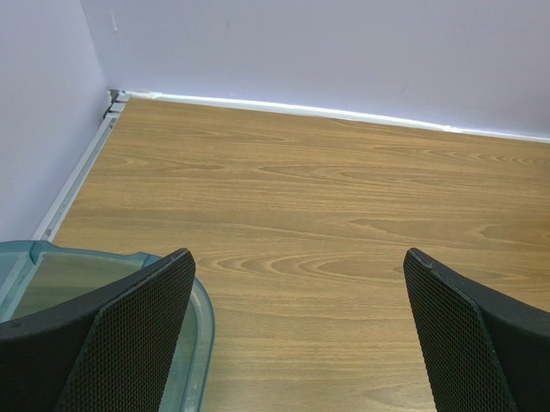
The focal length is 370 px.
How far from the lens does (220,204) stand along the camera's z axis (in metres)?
0.509

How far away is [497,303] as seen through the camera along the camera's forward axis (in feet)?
0.268

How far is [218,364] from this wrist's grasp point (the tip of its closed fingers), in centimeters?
27.0

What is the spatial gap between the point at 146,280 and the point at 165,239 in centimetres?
36.8

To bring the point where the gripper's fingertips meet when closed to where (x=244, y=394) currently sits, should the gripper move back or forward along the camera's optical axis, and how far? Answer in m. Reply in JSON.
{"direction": "forward", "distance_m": 0.206}

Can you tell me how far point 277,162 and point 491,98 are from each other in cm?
40.6

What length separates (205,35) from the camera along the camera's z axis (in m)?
0.592

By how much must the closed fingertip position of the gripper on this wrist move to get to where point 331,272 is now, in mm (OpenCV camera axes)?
(59, 60, 299)

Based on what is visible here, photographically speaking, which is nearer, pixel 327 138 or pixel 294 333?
pixel 294 333

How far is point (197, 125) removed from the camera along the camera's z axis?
2.015ft

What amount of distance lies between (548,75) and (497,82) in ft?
0.277

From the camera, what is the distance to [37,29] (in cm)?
48.7

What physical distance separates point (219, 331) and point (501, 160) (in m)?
0.547

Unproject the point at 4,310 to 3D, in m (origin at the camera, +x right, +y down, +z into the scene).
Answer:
(-0.263, 0.103, 0.389)

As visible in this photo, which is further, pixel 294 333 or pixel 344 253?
pixel 344 253

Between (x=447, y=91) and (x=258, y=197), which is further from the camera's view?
(x=447, y=91)

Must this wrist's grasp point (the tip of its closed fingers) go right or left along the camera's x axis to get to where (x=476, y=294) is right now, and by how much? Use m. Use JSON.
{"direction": "right", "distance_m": 0.041}

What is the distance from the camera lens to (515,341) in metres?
0.064

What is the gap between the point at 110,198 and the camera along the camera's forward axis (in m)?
0.504

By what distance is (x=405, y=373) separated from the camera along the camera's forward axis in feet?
1.219

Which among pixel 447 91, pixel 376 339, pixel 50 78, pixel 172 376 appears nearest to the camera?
pixel 172 376

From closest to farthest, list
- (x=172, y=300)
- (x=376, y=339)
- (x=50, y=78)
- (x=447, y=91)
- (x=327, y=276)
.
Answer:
(x=172, y=300), (x=376, y=339), (x=327, y=276), (x=50, y=78), (x=447, y=91)

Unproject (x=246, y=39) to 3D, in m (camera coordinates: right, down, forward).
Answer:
(-0.043, -0.260, 0.590)

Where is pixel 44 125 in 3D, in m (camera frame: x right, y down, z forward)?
(-0.295, -0.104, 0.511)

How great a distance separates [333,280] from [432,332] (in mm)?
334

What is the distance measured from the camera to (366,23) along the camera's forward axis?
0.557m

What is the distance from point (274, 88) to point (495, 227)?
420mm
